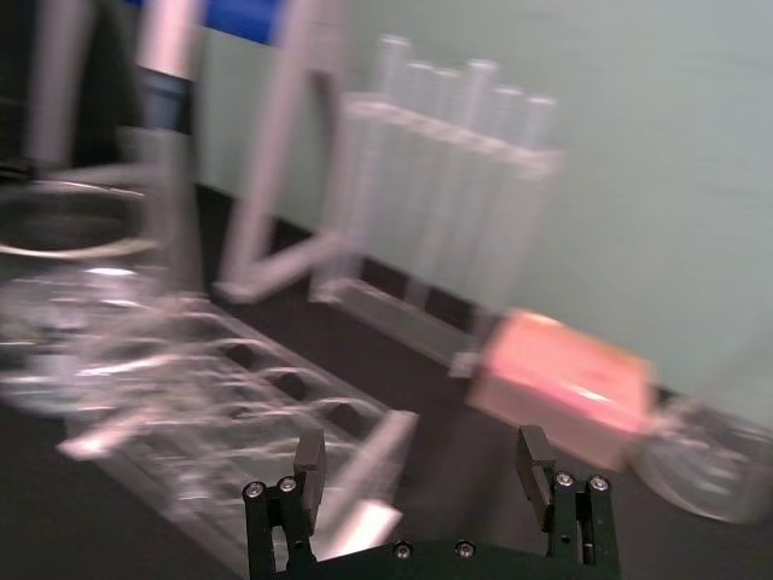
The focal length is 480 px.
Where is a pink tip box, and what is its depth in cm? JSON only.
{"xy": [551, 377], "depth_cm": 35.8}
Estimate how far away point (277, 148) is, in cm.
37.8
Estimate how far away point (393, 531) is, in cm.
29.1
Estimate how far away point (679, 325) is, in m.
0.708
